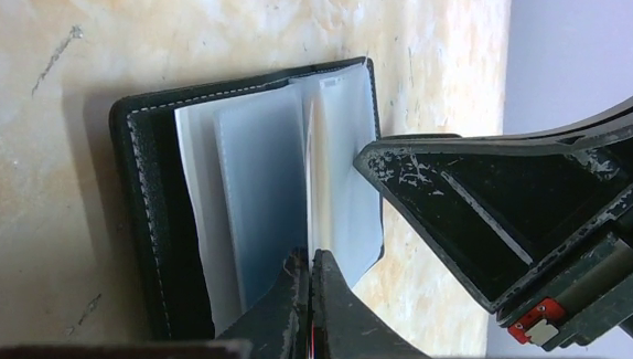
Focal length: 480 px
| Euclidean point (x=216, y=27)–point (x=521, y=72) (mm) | 616 |
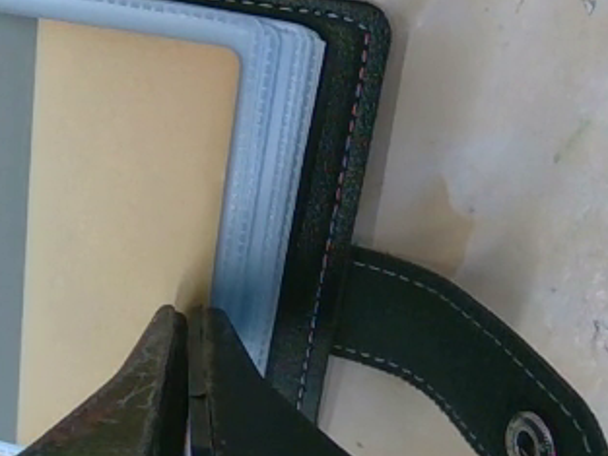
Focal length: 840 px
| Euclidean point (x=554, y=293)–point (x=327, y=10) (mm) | 61 |
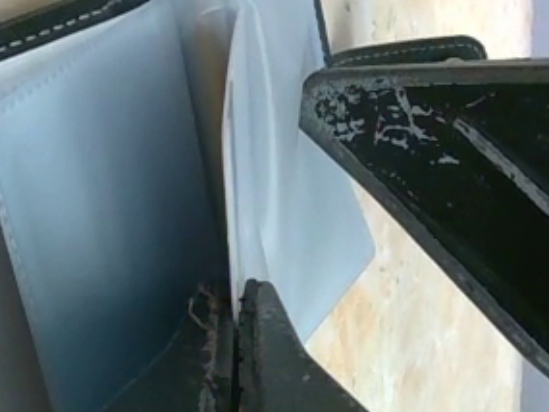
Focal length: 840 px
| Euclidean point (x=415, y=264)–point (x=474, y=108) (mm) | 175 |
